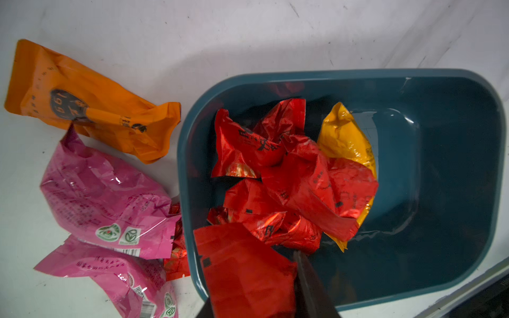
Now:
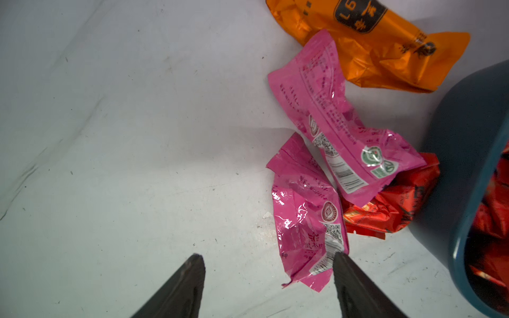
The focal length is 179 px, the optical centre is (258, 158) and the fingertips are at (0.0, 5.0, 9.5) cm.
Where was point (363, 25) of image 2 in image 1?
[81, 119]
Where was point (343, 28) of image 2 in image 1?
[74, 121]
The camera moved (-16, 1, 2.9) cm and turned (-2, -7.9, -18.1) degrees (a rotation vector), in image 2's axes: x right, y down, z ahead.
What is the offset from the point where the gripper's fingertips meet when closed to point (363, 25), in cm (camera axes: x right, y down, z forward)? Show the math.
Match in image 1: (81, 119)
Lens distortion: small
Corrected for the turn = (81, 119) rotated by (2, 7.9, 18.1) degrees = (141, 73)
Parallax in x = 141 - 363 = -222 px
Pixels from centre = 141 - 258 = -117 px
Depth = (focal length · move right - pixels from centre · move ahead) / parallax = (179 · (-16) - (-117) · 2.9) / (-222) = (-2864 - (-339.3)) / (-222) = -2524.7 / (-222) = 11.4 cm
Right of the camera ≈ 6.7 cm
Down from the camera ≈ -8.0 cm
Offset = (right, down, depth) - fingertips = (6.7, -8.0, 11.4) - (0.0, 5.0, 9.5) = (6.7, -13.0, 1.9) cm
Would closing now pinch that exact spot? no
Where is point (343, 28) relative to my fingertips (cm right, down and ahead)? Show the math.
Match in image 1: (74, 121)
Lens distortion: small
Corrected for the turn = (74, 121) rotated by (2, 7.9, 18.1) degrees = (135, 73)
Parallax in x = 135 - 343 = -208 px
Pixels from centre = 135 - 258 = -123 px
Depth = (focal length · move right - pixels from centre · move ahead) / parallax = (179 · (-16) - (-123) · 2.9) / (-208) = (-2864 - (-356.7)) / (-208) = -2507.3 / (-208) = 12.1 cm
Right of the camera ≈ 5.7 cm
Down from the camera ≈ -8.3 cm
Offset = (right, down, depth) - fingertips = (5.7, -8.3, 12.1) - (0.0, 5.0, 9.5) = (5.7, -13.3, 2.6) cm
Would closing now pinch that exact spot? no
